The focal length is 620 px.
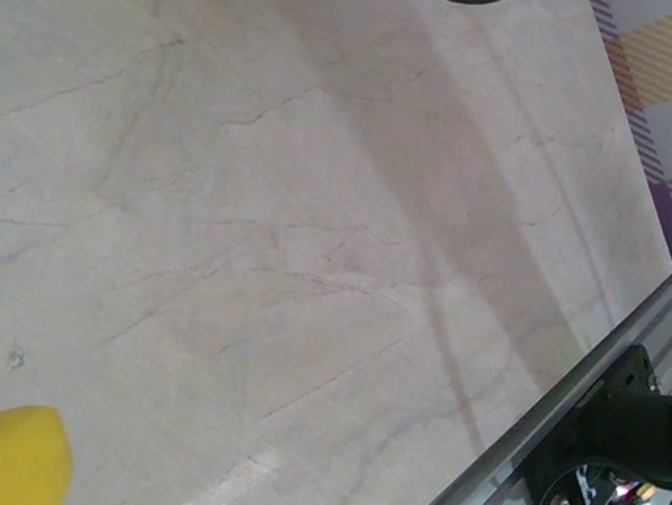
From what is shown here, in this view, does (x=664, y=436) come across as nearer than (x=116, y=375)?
No

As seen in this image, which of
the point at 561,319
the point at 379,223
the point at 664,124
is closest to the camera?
the point at 379,223

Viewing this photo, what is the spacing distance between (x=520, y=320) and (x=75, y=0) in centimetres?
34.0

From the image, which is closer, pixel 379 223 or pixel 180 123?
pixel 180 123

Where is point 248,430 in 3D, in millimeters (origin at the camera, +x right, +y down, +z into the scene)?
(-40, 82, 294)

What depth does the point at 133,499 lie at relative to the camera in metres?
0.258

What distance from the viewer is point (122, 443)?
25.8 cm

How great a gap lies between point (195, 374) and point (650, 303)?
0.469 m

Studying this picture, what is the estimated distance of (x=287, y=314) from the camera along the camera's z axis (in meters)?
0.317

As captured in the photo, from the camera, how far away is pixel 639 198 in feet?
1.970

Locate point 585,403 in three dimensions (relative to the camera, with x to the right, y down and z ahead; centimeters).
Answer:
(18.9, 11.4, 46.5)

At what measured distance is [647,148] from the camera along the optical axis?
682 millimetres

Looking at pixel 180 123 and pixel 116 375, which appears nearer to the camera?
pixel 116 375

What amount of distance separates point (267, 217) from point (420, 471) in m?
0.170

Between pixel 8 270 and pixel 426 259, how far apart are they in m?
0.233

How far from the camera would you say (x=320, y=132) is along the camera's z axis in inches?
13.67

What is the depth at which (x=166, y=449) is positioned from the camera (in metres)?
0.269

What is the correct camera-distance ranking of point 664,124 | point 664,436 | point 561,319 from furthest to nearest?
1. point 664,124
2. point 561,319
3. point 664,436

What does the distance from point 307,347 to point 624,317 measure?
0.349m

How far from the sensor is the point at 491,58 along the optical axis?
1.532 ft

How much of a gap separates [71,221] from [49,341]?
1.88 inches

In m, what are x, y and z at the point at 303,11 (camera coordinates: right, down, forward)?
(-0.019, -0.141, 0.351)

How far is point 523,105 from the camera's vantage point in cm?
48.7
